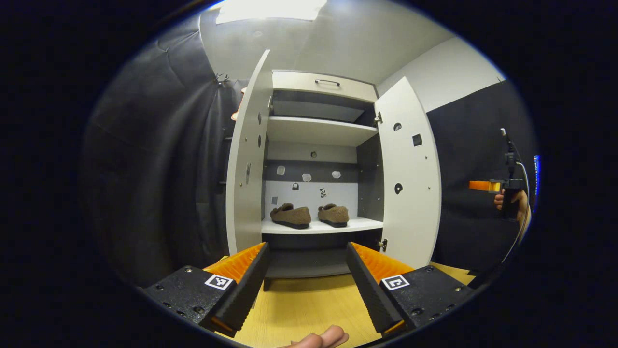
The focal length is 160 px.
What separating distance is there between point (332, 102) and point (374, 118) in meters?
0.206

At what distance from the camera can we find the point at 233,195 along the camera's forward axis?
21.4 centimetres

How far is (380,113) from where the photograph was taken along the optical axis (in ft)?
1.833

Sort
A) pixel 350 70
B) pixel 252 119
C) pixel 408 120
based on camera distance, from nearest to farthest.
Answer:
1. pixel 252 119
2. pixel 408 120
3. pixel 350 70

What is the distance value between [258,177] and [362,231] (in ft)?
1.844

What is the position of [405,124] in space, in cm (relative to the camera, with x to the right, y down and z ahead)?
(32.4, -19.3, 41.5)

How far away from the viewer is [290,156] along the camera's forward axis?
0.744 meters

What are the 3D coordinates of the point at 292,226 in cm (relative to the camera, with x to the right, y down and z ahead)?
(-5.2, 19.5, 49.8)

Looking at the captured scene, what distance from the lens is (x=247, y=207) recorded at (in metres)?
0.298

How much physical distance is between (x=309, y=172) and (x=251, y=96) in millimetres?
531

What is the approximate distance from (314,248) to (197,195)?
27.00 inches

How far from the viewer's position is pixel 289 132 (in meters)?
0.647

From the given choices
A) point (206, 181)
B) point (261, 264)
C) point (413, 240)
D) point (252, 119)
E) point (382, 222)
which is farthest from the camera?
point (206, 181)

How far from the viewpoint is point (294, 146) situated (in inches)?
29.54

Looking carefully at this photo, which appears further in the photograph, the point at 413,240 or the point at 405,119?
the point at 405,119

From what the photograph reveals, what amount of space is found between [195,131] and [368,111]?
908 millimetres

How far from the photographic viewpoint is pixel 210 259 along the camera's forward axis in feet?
2.046

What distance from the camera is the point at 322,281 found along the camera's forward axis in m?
0.514

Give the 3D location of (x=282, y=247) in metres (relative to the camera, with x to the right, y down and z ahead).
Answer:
(-0.125, 0.398, 0.679)

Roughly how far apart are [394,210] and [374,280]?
1.524 feet

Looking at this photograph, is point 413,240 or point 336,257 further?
point 336,257

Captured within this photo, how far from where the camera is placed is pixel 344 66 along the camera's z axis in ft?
4.999

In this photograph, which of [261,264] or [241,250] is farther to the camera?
[241,250]
